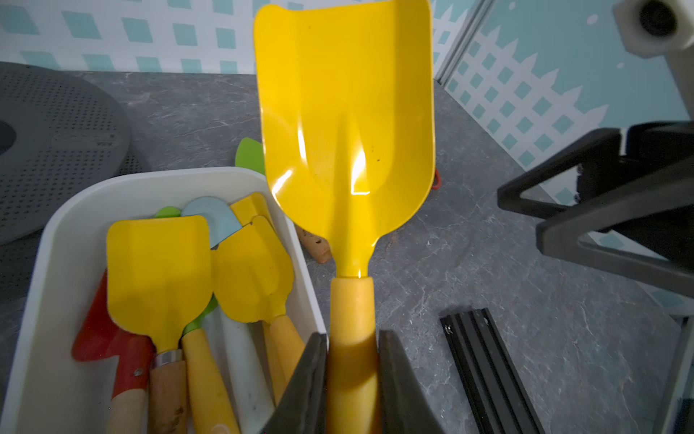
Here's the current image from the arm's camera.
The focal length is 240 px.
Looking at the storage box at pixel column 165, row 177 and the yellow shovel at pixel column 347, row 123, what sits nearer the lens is the yellow shovel.
